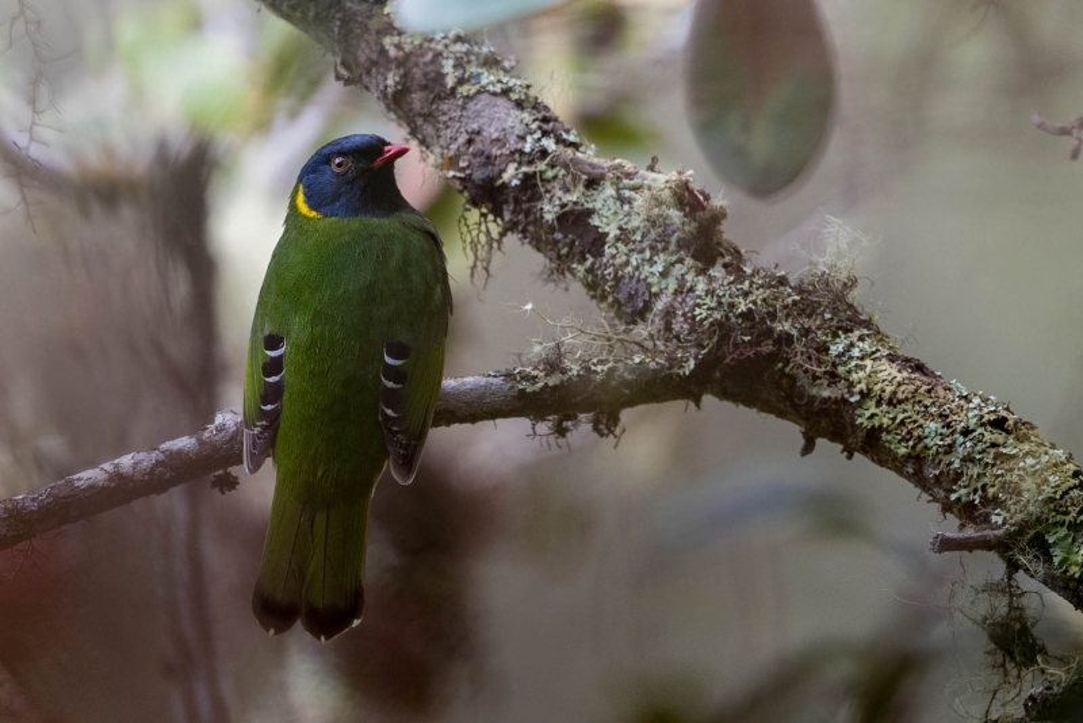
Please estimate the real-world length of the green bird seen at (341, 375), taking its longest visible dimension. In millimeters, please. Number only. 175
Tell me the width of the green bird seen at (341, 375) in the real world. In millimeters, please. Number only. 67
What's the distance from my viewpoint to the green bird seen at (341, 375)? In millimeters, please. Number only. 371
